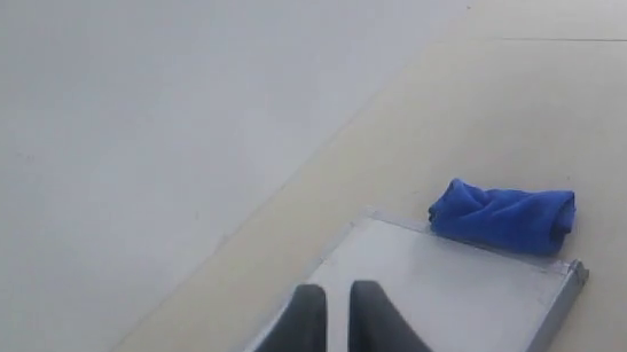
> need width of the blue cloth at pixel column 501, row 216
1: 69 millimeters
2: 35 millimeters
1
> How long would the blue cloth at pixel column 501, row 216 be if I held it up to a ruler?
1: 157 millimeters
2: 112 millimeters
1
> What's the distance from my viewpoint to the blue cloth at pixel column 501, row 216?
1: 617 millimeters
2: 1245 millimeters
1
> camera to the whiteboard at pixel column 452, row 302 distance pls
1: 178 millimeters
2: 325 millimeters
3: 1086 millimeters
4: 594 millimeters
4
